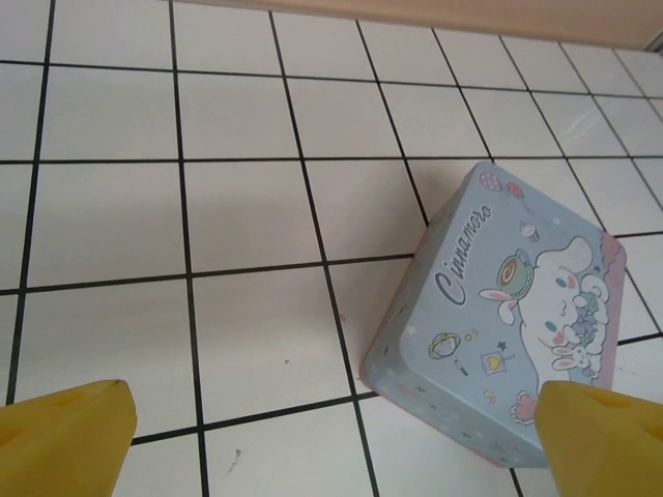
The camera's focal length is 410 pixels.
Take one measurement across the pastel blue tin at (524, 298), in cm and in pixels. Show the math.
Physical span ≈ 18.3 cm
Edge pixels: (442, 433), (576, 214)
Apparent span = √((576 − 442)² + (433 − 214)²) = 257 px
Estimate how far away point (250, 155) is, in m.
0.344
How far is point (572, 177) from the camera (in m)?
0.435
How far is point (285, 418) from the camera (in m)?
0.258
